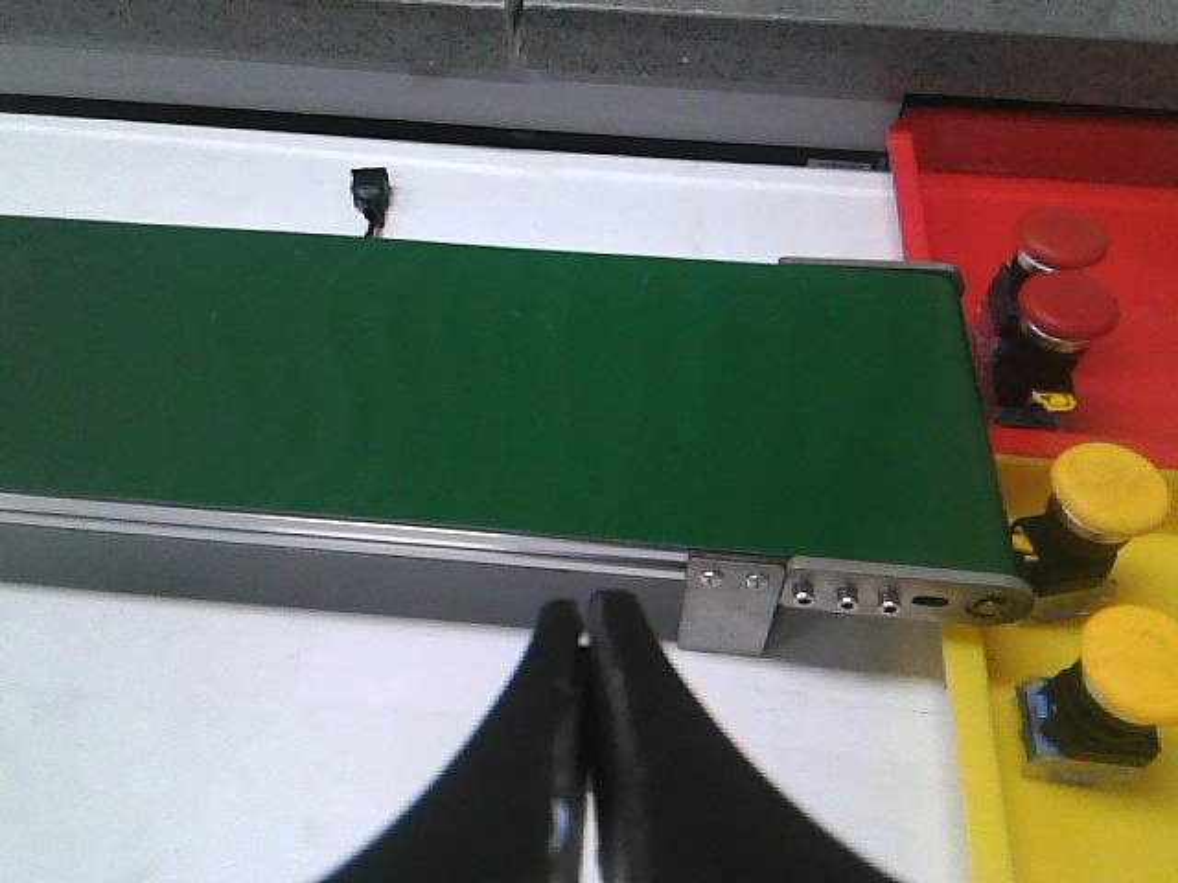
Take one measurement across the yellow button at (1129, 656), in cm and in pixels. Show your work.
Actual size ≈ 3.6 cm
Edges: (1129, 606), (1129, 722)
Size in the image = 722 − 606 = 116 px
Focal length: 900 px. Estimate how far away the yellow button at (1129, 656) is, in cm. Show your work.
Depth = focal length × actual size ÷ size in the image = 900 × 3.6 ÷ 116 = 27.9 cm
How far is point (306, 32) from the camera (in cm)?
51.9
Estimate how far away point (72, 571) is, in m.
0.369
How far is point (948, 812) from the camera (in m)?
0.317
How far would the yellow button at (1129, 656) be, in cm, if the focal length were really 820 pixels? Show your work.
Depth = focal length × actual size ÷ size in the image = 820 × 3.6 ÷ 116 = 25.4 cm
